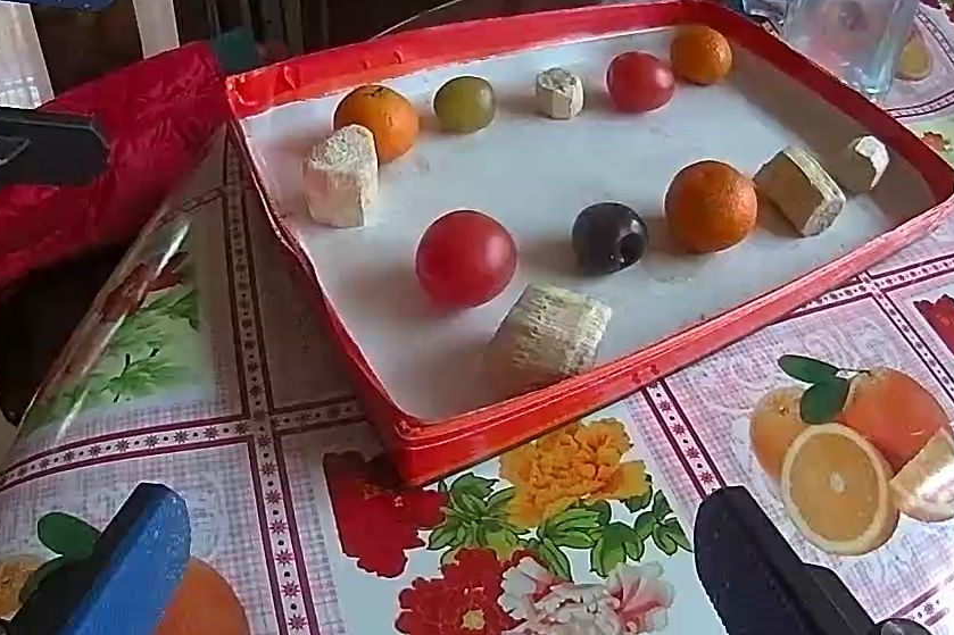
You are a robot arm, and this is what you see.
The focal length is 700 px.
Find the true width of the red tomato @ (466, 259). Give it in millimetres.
33 mm
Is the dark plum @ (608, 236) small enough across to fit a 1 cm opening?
no
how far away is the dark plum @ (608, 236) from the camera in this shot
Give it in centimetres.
23.7 cm
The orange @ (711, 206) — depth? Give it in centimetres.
24.2 cm
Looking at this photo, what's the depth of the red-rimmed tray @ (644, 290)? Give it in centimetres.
24.4 cm
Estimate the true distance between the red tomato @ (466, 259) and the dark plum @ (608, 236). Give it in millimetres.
54 mm
